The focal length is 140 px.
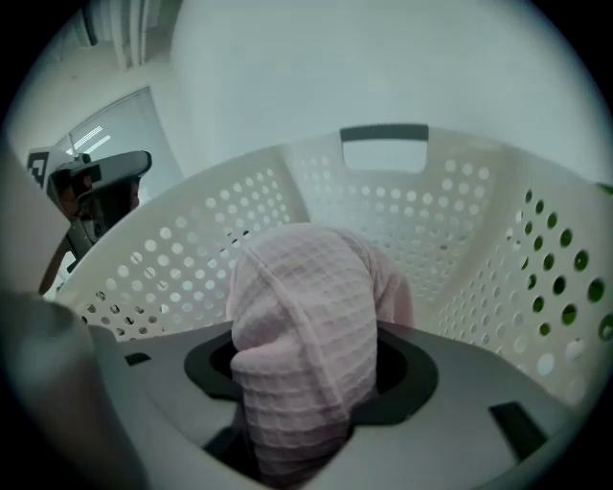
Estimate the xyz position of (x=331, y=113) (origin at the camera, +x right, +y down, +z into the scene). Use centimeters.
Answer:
(6.5, -36.5, 31.3)

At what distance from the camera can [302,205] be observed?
20.5 centimetres

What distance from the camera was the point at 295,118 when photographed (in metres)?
0.383

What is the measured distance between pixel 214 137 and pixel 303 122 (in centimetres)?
72.4

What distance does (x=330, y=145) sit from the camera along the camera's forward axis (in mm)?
137

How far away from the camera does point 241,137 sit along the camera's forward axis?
56.0 cm

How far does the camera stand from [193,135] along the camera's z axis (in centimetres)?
85.5

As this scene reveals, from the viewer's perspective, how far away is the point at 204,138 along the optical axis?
77.0 cm

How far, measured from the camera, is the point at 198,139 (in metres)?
0.827

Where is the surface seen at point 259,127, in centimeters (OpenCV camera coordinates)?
(-20.3, -48.6, 48.0)

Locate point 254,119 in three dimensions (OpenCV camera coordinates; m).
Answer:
(-0.225, -0.527, 0.466)

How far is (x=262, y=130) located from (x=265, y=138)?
36 mm

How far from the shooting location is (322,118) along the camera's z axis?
337 mm

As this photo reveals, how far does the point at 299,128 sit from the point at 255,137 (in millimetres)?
246

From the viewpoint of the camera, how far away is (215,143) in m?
0.721
